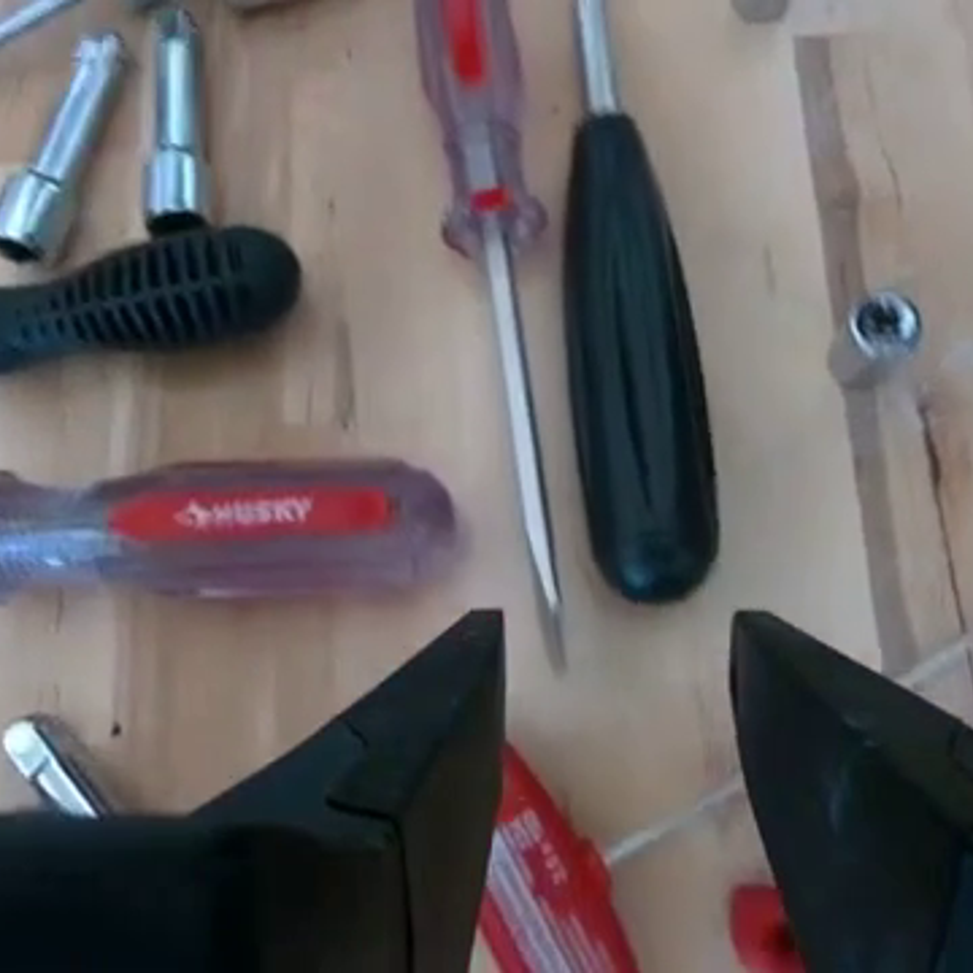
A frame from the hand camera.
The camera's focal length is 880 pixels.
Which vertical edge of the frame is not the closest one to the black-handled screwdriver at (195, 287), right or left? right
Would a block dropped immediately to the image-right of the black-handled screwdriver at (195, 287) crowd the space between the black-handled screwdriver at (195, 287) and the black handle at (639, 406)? yes
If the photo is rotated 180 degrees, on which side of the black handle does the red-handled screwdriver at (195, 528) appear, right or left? right
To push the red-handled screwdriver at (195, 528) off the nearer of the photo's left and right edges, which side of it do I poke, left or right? right
